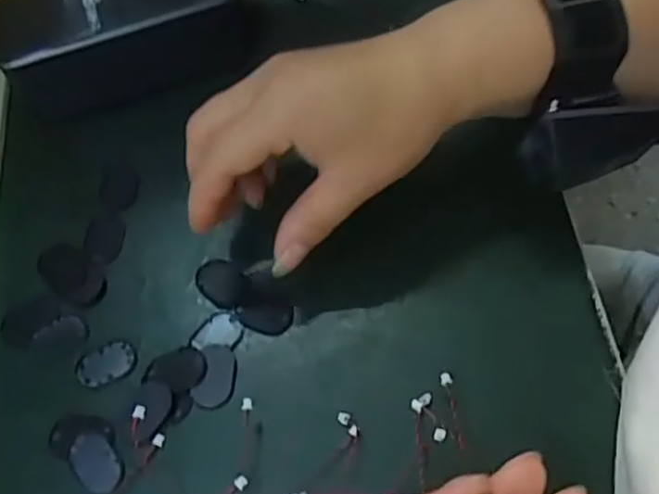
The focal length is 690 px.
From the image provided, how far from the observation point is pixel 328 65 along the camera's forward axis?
0.282 metres

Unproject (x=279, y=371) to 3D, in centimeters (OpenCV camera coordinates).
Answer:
(-2.3, 5.7, 31.6)

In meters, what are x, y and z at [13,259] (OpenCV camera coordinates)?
(-0.158, 0.007, 0.348)

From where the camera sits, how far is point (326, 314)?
0.327 m

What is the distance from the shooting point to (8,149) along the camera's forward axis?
0.373 m

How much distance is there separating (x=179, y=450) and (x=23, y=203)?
0.159m

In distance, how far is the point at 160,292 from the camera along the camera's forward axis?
0.342 metres

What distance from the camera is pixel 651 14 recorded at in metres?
0.301

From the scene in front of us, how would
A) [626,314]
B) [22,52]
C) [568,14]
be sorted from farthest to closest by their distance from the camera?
[626,314], [22,52], [568,14]

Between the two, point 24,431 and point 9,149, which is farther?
point 9,149

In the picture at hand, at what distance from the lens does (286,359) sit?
31.9cm

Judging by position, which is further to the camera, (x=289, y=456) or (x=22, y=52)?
(x=22, y=52)

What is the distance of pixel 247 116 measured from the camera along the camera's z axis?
27.8 centimetres

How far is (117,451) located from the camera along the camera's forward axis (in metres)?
0.304

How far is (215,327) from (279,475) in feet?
0.251

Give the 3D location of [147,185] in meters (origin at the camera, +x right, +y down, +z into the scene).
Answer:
(-0.098, -0.033, 0.376)

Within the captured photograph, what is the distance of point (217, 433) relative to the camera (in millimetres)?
305

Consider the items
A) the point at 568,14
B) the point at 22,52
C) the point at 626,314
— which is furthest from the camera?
the point at 626,314

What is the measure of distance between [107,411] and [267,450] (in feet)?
0.252

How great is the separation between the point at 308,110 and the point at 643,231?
417mm

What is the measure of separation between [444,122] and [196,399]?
6.50 inches

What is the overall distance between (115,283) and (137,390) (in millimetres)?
60
